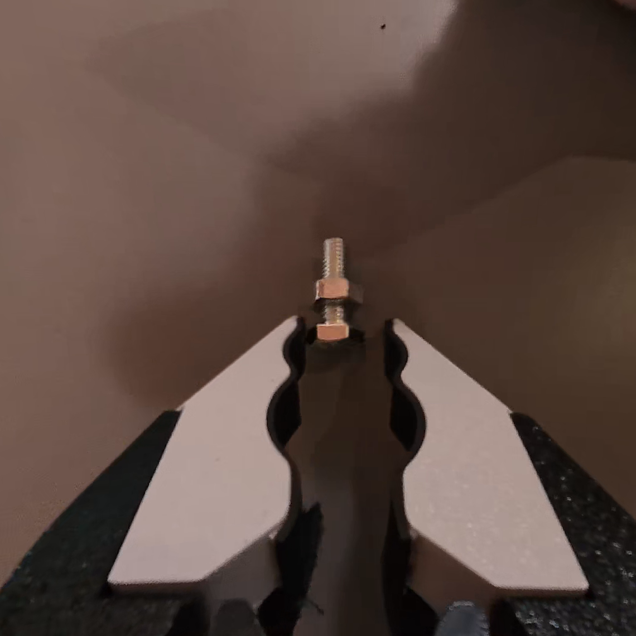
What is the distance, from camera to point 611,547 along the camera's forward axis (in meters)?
0.062

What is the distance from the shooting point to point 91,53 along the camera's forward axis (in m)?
0.211

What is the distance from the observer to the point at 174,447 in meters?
0.085

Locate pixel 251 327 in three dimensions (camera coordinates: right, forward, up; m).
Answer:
(-0.023, 0.163, -0.005)

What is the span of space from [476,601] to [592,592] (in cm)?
1.6

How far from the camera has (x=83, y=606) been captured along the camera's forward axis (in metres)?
0.058

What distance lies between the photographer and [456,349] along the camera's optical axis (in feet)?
0.491

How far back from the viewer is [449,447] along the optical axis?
83mm

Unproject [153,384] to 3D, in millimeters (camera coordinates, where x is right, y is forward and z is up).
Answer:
(-58, 162, -25)

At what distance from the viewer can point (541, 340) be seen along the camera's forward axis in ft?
0.479

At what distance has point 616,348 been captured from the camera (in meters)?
0.141

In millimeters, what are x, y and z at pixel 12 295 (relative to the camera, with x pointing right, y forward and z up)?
(-115, 182, 6)

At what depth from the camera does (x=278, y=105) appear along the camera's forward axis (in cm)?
19.0

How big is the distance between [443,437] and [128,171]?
0.165 meters
